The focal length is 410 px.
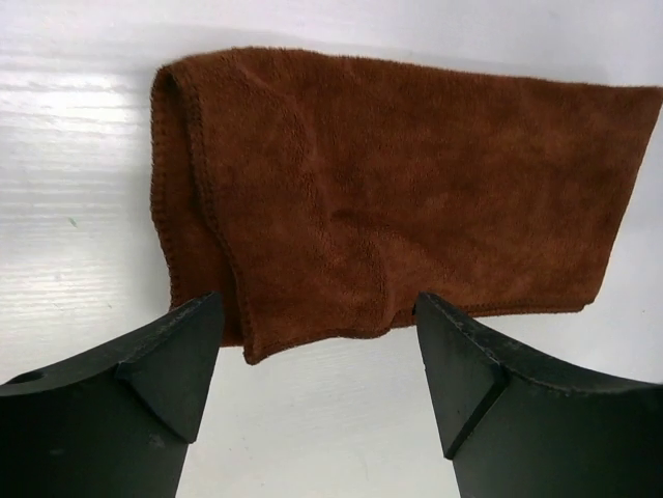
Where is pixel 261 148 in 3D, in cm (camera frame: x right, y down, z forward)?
(-3.3, -4.8, 18.3)

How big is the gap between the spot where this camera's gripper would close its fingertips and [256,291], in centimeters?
6.9

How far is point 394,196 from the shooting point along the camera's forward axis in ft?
0.72

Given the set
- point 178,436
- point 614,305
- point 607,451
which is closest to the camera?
point 607,451

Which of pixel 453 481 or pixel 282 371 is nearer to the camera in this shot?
pixel 453 481

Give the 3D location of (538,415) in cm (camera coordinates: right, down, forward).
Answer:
(3.1, 2.5, 6.2)

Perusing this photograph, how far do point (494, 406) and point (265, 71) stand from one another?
157mm

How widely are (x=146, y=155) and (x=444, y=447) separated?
0.17m

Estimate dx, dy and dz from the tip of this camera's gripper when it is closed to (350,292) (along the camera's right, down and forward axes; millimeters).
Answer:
(15, 5, 80)

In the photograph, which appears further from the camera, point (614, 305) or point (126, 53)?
point (614, 305)

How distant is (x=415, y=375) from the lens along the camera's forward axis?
286 mm

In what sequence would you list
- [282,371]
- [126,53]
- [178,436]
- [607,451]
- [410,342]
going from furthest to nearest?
1. [410,342]
2. [282,371]
3. [126,53]
4. [178,436]
5. [607,451]

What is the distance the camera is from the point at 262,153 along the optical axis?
183 millimetres

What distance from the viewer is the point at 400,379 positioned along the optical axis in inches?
11.13

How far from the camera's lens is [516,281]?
27.1cm

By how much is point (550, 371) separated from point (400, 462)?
274 millimetres

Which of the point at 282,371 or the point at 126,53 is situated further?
the point at 282,371

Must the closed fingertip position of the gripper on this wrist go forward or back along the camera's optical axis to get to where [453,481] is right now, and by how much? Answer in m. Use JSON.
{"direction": "back", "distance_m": 0.043}

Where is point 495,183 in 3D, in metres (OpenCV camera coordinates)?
(0.096, -0.043, 0.241)

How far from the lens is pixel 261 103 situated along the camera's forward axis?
0.17 meters

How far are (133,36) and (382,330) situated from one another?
7.49 inches

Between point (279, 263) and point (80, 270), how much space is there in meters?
0.09

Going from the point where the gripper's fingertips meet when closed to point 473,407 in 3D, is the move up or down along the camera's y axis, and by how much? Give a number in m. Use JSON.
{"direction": "down", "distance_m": 0.018}

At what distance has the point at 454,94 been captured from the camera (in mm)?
210

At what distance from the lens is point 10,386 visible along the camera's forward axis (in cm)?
6.7

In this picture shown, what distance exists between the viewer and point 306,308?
224 millimetres
